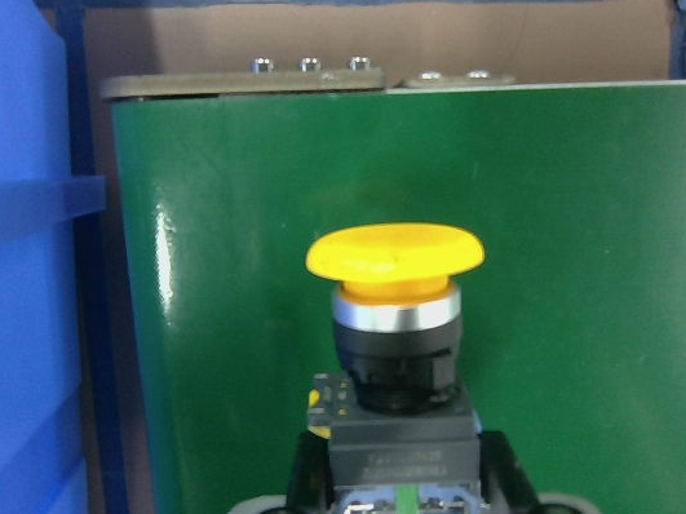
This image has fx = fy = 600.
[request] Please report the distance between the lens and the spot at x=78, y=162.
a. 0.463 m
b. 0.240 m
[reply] b
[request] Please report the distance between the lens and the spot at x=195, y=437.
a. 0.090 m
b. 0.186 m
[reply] b
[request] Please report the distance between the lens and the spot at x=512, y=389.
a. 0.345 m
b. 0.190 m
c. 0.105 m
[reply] b
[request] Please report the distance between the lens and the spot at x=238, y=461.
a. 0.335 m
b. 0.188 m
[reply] b
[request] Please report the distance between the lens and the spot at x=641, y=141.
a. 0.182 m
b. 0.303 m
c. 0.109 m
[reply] a
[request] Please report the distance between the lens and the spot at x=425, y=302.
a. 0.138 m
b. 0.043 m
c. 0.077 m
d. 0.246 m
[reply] a
